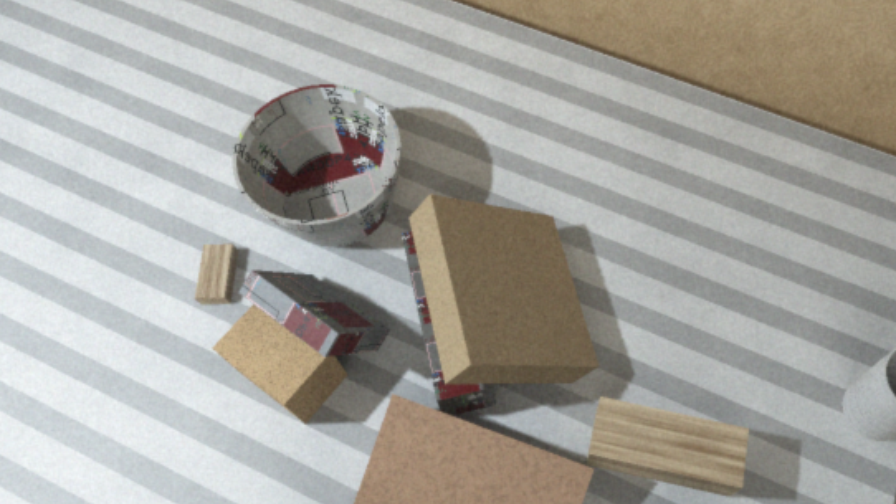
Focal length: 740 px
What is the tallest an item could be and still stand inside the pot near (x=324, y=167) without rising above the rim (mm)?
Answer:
66 millimeters
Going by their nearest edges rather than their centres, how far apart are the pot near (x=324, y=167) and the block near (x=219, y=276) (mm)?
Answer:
41 millimeters
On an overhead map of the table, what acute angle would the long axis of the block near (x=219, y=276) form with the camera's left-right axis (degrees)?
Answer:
89°
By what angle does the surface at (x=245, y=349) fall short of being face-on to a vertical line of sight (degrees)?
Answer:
0°
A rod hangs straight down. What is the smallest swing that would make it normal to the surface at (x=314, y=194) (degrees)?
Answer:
0°
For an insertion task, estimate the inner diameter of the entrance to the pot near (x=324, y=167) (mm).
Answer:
126 millimeters
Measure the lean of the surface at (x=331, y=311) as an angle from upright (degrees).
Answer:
28°
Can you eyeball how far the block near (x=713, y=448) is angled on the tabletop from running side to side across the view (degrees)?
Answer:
15°
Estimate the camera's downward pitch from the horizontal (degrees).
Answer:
62°
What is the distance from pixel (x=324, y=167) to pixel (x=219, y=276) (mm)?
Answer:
133 millimeters
